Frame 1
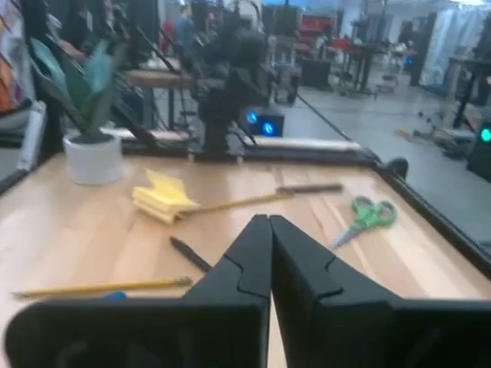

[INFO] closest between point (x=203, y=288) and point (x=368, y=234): point (x=203, y=288)
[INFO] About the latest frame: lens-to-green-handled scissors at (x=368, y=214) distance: 560 mm
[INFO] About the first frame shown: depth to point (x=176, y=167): 693 mm
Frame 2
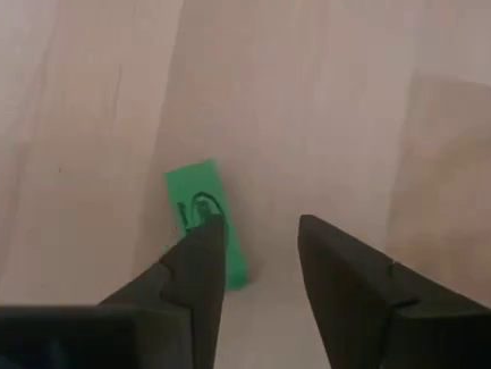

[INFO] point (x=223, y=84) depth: 140 mm
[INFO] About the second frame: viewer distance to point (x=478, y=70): 150 mm
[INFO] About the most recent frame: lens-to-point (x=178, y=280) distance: 66 mm
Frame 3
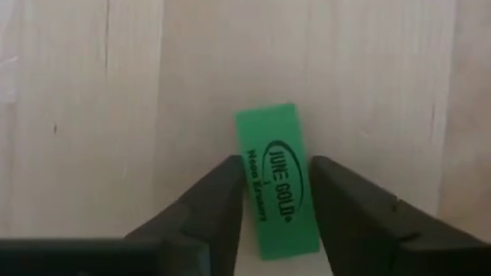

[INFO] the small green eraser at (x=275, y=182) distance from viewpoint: 95 mm
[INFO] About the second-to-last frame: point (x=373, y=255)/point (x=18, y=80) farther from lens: point (x=18, y=80)
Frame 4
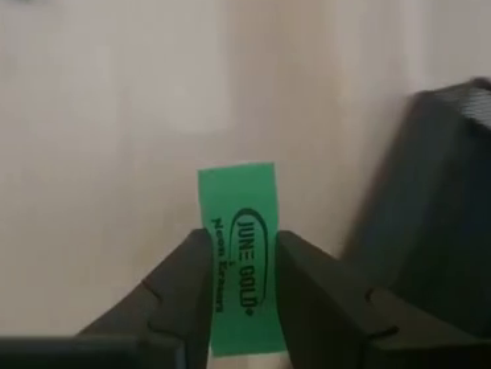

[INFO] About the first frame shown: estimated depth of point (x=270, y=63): 567 mm
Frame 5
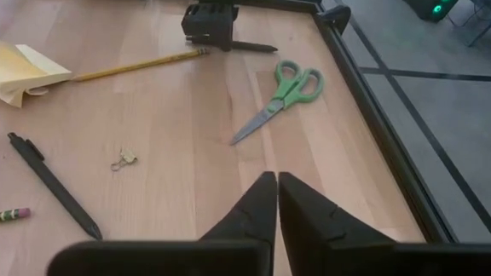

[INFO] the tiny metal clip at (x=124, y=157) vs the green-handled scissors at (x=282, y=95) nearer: the tiny metal clip
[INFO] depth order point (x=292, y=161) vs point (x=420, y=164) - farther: point (x=420, y=164)
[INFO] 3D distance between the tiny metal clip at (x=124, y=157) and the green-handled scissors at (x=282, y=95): 213 mm
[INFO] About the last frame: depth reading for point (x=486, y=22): 2440 mm
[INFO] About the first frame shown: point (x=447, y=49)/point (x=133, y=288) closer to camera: point (x=133, y=288)
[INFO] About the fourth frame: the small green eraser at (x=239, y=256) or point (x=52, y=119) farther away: point (x=52, y=119)
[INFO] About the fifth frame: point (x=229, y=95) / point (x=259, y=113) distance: 49 mm
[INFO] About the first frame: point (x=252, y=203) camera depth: 578 mm
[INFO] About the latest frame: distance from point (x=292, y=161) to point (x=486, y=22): 3151 mm
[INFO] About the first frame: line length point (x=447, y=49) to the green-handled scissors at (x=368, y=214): 5232 mm
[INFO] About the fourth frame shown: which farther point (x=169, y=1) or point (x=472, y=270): point (x=472, y=270)
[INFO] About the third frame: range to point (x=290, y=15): 94 mm
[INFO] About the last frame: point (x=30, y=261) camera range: 214 mm
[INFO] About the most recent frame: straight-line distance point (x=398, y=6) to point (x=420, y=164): 2015 mm
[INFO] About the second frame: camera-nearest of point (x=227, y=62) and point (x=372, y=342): point (x=372, y=342)
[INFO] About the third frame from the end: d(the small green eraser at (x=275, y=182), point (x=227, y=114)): 23 mm
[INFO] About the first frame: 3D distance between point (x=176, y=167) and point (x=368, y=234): 393 mm
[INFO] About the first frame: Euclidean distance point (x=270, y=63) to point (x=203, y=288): 555 mm
